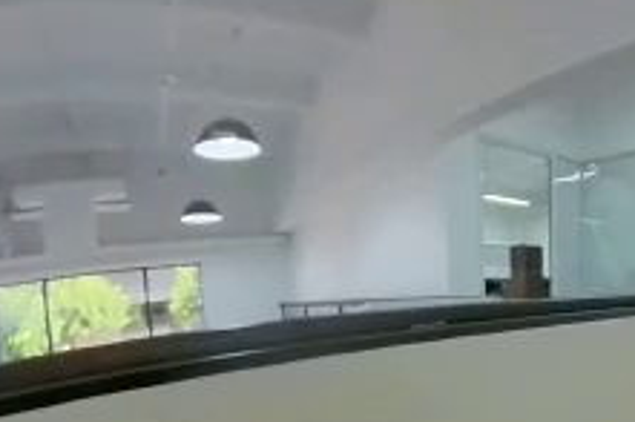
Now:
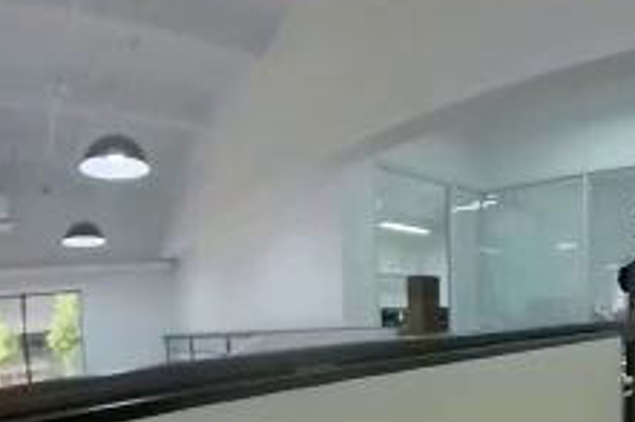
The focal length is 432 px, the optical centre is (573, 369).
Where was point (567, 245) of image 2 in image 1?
out of view
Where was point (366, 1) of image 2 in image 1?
out of view
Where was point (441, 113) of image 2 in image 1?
[540, 85]
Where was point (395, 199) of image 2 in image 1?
[497, 172]
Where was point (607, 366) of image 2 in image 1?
out of view
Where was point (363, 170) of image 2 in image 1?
[465, 144]
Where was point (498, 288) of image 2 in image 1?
[600, 259]
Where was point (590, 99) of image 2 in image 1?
out of view
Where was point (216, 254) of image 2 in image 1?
[328, 228]
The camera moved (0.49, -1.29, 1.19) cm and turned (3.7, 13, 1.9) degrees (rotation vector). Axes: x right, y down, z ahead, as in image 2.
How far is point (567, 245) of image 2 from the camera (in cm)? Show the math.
Match in image 1: out of view, so can't triangulate
Depth: about 403.3 cm
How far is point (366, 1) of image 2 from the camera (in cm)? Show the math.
Match in image 1: out of view, so can't triangulate
Depth: about 221.5 cm
